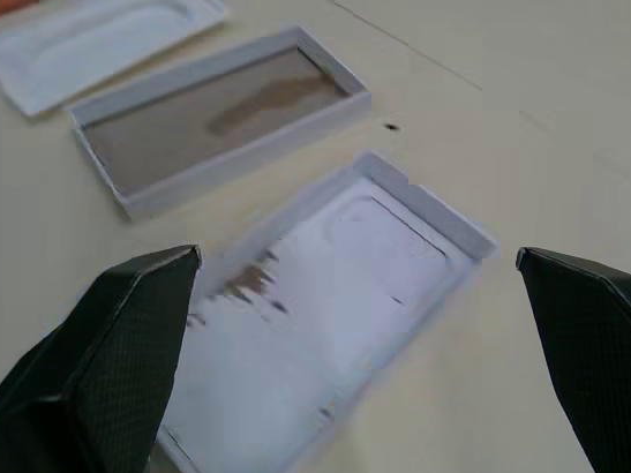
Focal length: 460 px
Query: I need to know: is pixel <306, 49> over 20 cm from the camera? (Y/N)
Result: Y
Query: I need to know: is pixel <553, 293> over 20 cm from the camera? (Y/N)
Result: N
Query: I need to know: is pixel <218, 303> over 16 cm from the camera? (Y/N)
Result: Y
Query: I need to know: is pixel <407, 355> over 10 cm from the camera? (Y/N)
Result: Y
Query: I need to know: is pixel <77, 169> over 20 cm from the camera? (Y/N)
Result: Y
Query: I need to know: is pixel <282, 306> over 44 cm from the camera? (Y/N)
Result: N
